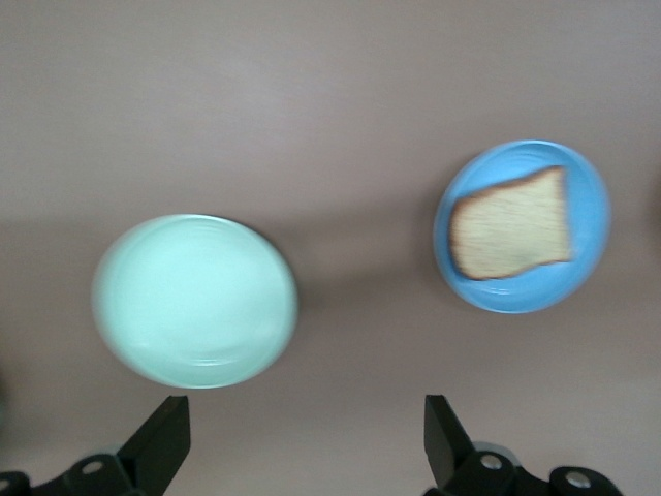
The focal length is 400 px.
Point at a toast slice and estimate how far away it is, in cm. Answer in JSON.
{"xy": [508, 227], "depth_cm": 45.1}
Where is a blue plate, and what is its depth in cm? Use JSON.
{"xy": [538, 288], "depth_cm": 48.0}
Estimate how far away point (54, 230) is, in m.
0.403
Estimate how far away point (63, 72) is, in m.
0.368
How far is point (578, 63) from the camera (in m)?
0.437
